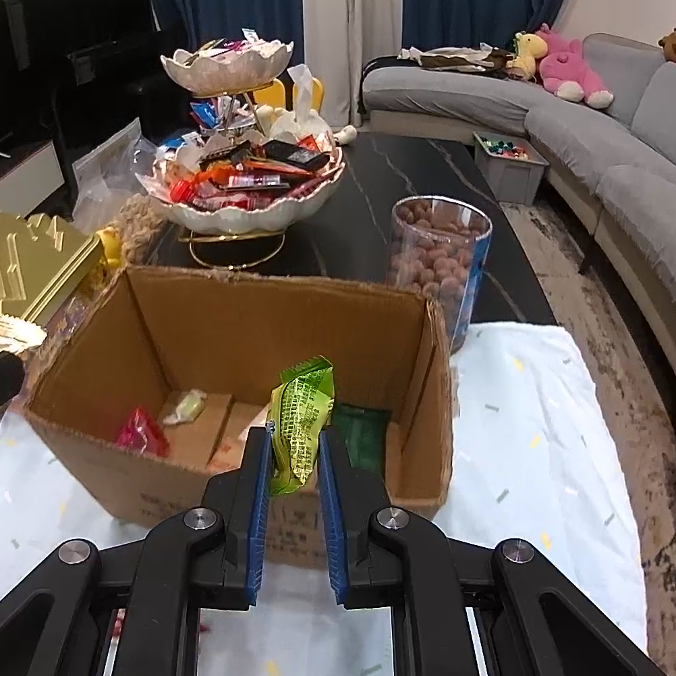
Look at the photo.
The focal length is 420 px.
Which way across the photo must the brown cardboard box @ 161,332 be dragged so that it reaches the green packet? Answer right or left.
Right

Look at the green packet. Is the brown cardboard box @ 161,332 closer to the camera than that, or farther?
Farther

Would the green packet be narrow enough for fingers opened to 0.03 metres?
Yes

